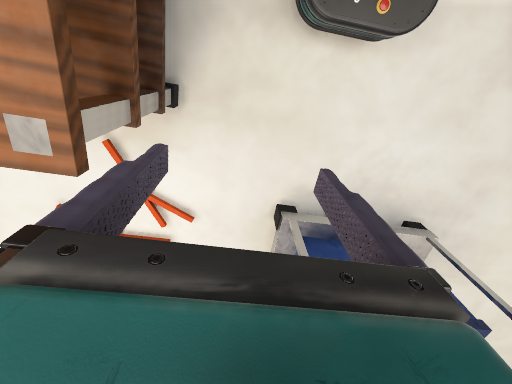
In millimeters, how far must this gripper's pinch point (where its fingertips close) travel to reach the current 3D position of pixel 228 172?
1183

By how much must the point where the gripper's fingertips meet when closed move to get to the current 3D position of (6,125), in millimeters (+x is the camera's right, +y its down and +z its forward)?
(-418, -95, 203)

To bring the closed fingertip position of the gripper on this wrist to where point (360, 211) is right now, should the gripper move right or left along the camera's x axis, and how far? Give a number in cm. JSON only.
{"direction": "right", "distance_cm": 7.3}

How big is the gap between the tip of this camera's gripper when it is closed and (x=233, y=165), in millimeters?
1165

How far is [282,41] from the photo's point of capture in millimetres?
1096

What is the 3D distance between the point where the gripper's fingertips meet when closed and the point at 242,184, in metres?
1.210

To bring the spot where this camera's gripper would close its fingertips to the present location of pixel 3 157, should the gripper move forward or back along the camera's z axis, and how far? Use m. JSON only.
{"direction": "forward", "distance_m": 0.228}

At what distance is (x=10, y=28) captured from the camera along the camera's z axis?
35.0 cm

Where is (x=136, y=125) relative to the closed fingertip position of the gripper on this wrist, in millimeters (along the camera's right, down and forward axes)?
(-360, -186, 532)

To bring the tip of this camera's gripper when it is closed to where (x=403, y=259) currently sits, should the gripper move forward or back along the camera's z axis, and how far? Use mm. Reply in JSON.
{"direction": "back", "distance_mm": 100}

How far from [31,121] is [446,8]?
1.558m

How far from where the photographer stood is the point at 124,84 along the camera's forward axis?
2.246 feet

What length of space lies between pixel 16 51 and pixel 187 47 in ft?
2.811

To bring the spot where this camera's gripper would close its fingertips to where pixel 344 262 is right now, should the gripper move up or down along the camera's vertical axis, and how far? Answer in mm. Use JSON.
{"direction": "down", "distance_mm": 44}

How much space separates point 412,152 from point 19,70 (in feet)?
5.271

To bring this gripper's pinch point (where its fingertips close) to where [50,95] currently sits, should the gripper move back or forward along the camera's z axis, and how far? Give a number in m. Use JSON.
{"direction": "forward", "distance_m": 0.185}

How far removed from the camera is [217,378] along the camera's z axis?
45mm

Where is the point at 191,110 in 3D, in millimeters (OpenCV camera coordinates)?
(-328, -414, 1216)

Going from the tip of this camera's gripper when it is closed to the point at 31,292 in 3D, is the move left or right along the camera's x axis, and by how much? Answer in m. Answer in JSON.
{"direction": "left", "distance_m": 0.041}

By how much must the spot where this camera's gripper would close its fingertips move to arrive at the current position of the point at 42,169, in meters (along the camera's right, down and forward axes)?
(-0.390, -0.023, 0.241)
